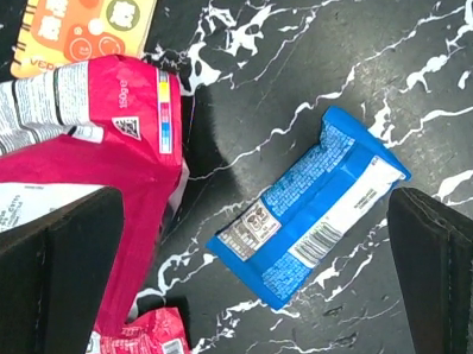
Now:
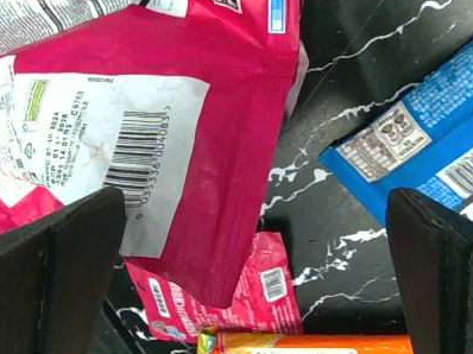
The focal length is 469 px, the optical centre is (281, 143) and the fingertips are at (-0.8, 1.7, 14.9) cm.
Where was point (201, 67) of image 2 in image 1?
[110, 177]
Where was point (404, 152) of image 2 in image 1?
[264, 235]
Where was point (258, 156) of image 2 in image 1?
[147, 238]
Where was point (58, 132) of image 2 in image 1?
out of view
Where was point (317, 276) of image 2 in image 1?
[210, 345]
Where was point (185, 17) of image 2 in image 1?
[101, 142]
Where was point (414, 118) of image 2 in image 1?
[268, 210]
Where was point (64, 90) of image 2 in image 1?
[5, 195]
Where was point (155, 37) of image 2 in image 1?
[77, 157]
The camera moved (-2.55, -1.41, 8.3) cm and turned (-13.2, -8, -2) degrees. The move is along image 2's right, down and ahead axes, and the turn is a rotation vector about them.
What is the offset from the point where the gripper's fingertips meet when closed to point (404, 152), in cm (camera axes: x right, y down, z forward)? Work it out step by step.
Match in image 1: (264, 235)
Lens distortion: small
Without the rotation = (264, 235) rotated by (13.2, 8, 2) degrees = (328, 126)
Disparity in x = 328 − 404 = -76 px
Pixels from centre = 328 − 281 = 47 px
Depth = (focal length × move right − pixels from centre × move ahead) / disparity = (469 × (-2.55) − 47 × 8.3) / (-76) = (-1195.95 − 390.1) / (-76) = -1586.05 / (-76) = 20.9 cm
Right of the camera = (x − centre x) × depth / focal length = (404 − 281) × 20.9 / 469 = 5.5 cm
Down from the camera = (y − centre y) × depth / focal length = (152 − 143) × 20.9 / 469 = 0.4 cm
From the fingertips = (right, down, depth) − fingertips = (5.5, 0.4, 20.9) − (-0.8, 1.7, 14.9) = (6.3, -1.3, 6.0) cm
Is that point where the fingertips would close? no
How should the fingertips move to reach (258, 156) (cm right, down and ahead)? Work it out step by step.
Match in image 1: (147, 238)
Lens distortion: small
Without the rotation = (147, 238) rotated by (13.2, 8, 2) degrees = (216, 124)
Disparity in x = 216 − 258 = -42 px
Pixels from centre = 216 − 281 = -65 px
Depth = (focal length × move right − pixels from centre × move ahead) / disparity = (469 × (-2.55) − (-65) × 8.3) / (-42) = (-1195.95 − (-539.5)) / (-42) = -656.45 / (-42) = 15.6 cm
Right of the camera = (x − centre x) × depth / focal length = (258 − 281) × 15.6 / 469 = -0.8 cm
Down from the camera = (y − centre y) × depth / focal length = (156 − 143) × 15.6 / 469 = 0.4 cm
From the fingertips = (right, down, depth) − fingertips = (-0.8, 0.4, 15.6) − (-0.8, 1.7, 14.9) = (0.0, -1.3, 0.7) cm
Is that point where the fingertips would close? maybe
